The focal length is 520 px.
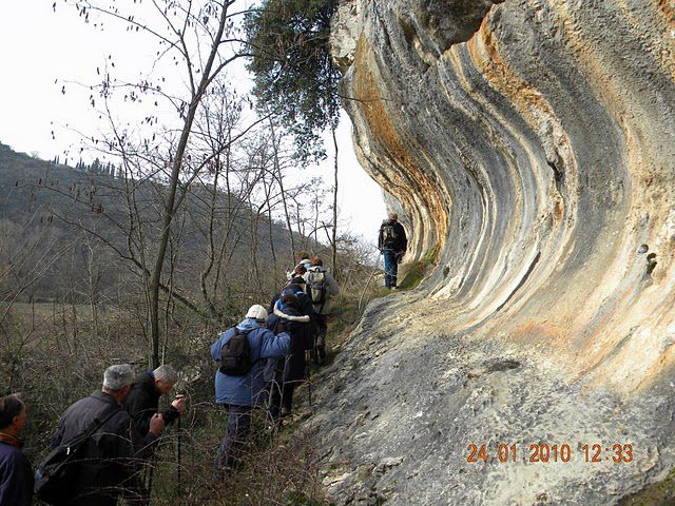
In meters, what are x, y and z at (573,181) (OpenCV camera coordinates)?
(2.30, -0.69, 5.11)

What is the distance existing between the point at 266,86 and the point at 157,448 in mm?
8336

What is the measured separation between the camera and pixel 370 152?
1140 cm

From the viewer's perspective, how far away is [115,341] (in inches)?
352

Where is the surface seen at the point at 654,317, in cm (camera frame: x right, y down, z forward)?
(208, 43, 344)

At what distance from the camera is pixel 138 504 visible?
3688 millimetres

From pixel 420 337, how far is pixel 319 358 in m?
2.29

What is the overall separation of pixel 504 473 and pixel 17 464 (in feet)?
8.92

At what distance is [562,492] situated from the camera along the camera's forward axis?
9.27 feet

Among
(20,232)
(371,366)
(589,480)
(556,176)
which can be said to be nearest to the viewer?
(589,480)

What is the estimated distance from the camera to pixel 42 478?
9.98 ft

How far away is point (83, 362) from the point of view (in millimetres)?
6945

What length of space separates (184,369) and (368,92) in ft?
18.9

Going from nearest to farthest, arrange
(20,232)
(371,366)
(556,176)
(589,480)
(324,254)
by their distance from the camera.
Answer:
(589,480)
(556,176)
(371,366)
(20,232)
(324,254)

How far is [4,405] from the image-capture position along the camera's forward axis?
285 centimetres

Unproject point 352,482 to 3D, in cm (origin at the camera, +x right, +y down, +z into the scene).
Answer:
(12, 173, 396)

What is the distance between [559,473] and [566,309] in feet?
5.90

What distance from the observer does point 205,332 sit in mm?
8344

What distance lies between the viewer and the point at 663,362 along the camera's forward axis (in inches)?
124

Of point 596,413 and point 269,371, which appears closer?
point 596,413

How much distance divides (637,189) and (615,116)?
25.7 inches

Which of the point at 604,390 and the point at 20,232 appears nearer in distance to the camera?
the point at 604,390

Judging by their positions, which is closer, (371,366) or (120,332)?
(371,366)
